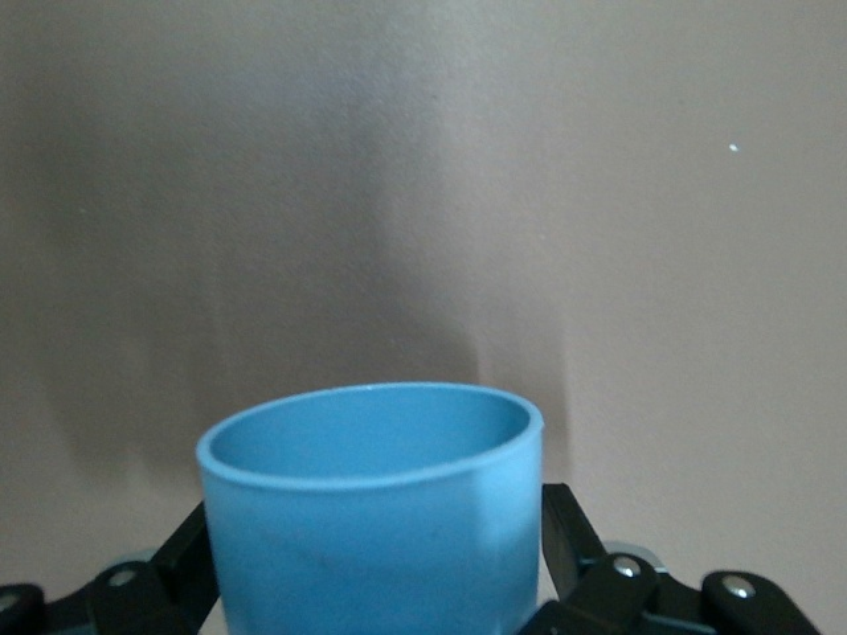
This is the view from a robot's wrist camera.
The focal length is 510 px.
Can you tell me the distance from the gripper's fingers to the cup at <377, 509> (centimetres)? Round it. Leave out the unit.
8

